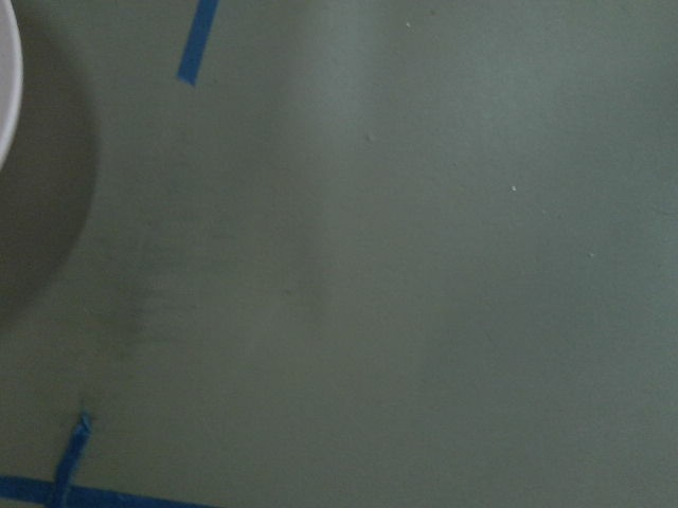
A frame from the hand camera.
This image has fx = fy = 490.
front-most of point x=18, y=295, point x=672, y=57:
point x=18, y=295
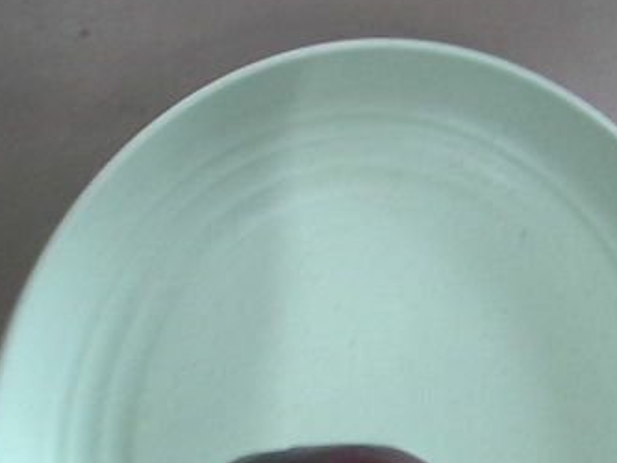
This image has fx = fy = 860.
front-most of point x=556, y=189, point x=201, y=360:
point x=201, y=360
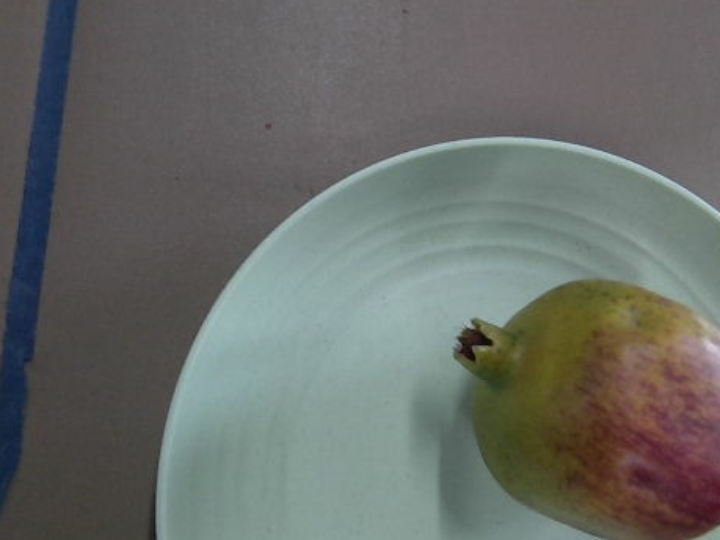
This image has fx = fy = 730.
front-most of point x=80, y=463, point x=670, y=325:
point x=670, y=325
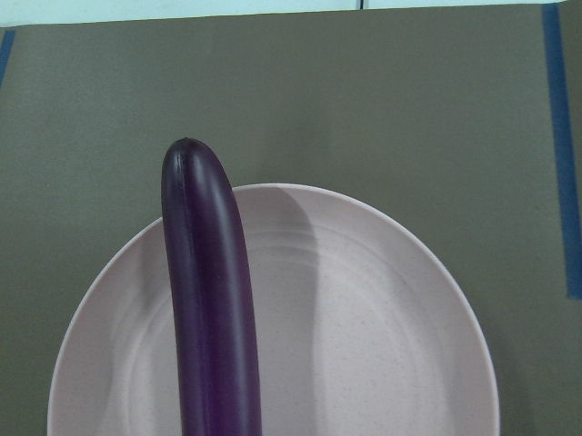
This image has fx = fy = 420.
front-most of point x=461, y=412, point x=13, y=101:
point x=461, y=412
